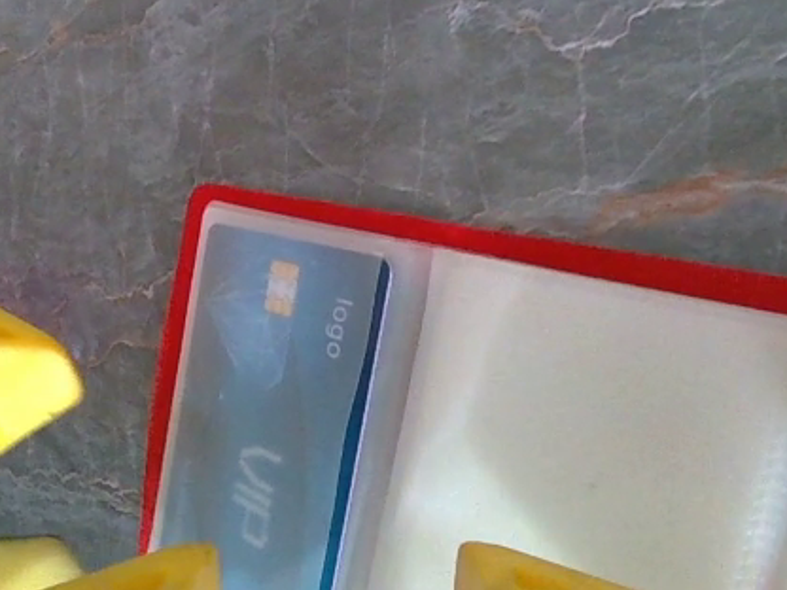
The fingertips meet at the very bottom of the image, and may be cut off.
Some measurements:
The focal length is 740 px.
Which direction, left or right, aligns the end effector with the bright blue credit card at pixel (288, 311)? Left.
